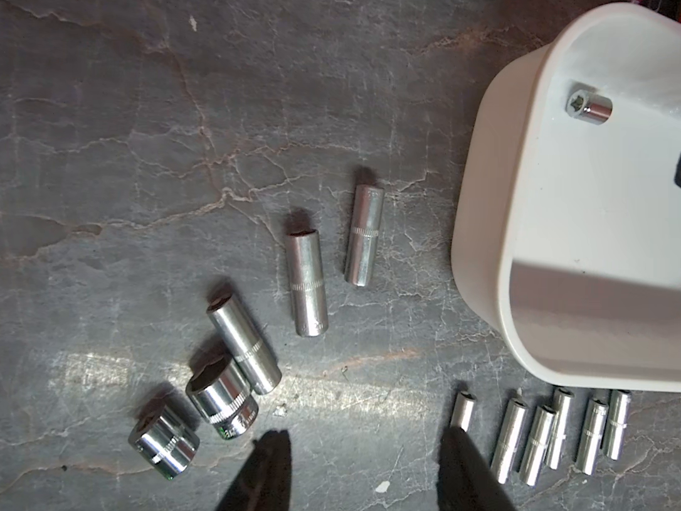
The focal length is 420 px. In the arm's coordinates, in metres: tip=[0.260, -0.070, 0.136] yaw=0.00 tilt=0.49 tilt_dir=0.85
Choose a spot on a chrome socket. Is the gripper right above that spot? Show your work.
Chrome socket: pixel (244, 339)
Spot straight below the gripper: (279, 288)
Gap right in the image ≈ -0.019 m
Gap up in the image ≈ -0.018 m
Image right, in the arm's axes = (cos(yaw), sin(yaw)) = (cos(0.00), sin(0.00)) = (1.000, 0.000)
Image up, in the arm's axes = (-sin(yaw), cos(yaw)) = (0.000, 1.000)
Move = gap right * image right + gap up * image up = -0.019 * (1.000, 0.000) + (-0.018) * (0.000, 1.000) = (-0.019, -0.018) m
Target = tip + move = (0.260, -0.070) + (-0.019, -0.018) = (0.241, -0.088) m
Length of the move = sqrt((-0.019)^2 + (-0.018)^2) = 0.026 m
Lined up (within 0.02 m)? 0.026 >= 0.02, so no
